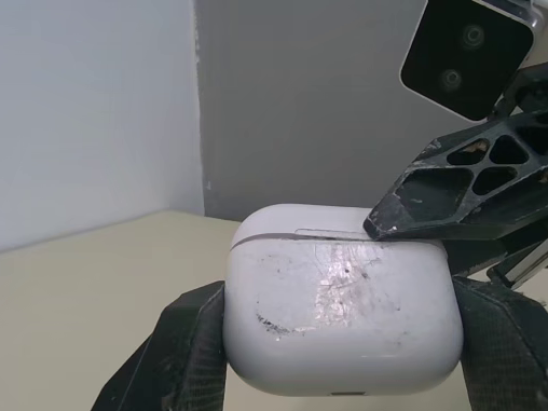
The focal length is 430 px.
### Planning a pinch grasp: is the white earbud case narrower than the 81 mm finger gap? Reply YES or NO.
YES

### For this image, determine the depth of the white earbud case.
Roughly 84 mm from the viewpoint.

